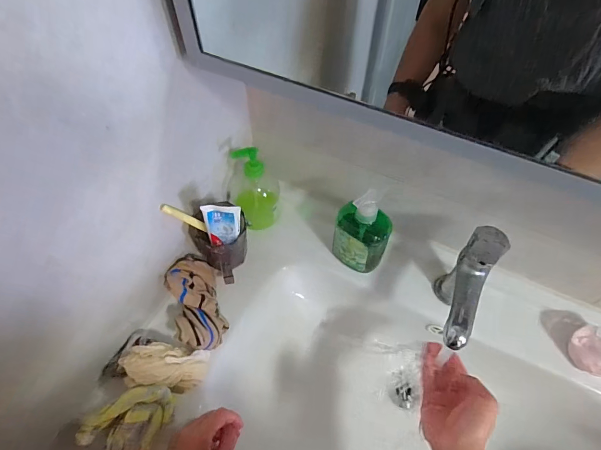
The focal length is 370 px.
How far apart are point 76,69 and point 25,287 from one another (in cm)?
20.3

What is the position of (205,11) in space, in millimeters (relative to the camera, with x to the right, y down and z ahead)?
(-106, -239, 412)

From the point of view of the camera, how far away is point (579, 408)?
501 millimetres

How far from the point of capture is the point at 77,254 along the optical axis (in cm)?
38.6

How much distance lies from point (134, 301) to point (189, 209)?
0.486 ft

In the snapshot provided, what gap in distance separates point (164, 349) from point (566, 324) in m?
0.60

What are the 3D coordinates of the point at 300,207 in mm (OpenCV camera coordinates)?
(0, -31, 671)

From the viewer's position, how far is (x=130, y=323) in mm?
519

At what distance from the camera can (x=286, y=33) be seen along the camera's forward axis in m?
0.61

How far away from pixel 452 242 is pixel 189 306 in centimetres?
42.4

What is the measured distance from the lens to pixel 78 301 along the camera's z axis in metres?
0.41

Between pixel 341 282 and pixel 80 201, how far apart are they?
0.44 meters

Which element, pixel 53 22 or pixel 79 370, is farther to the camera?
pixel 79 370

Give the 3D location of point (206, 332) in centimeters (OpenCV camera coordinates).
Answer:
(-13.1, 15.0, 51.4)

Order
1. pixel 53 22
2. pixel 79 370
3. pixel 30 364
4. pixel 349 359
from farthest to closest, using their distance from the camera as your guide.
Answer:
pixel 349 359 → pixel 79 370 → pixel 30 364 → pixel 53 22

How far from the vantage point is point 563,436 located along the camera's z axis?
499mm

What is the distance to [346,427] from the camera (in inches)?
23.67

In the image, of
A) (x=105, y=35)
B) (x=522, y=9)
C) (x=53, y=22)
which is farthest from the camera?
(x=522, y=9)

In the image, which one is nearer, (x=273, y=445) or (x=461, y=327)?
(x=461, y=327)

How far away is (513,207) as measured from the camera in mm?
526

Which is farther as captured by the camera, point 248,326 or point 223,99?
point 248,326

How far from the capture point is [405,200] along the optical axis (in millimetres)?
615

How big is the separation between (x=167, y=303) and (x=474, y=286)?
0.45 metres
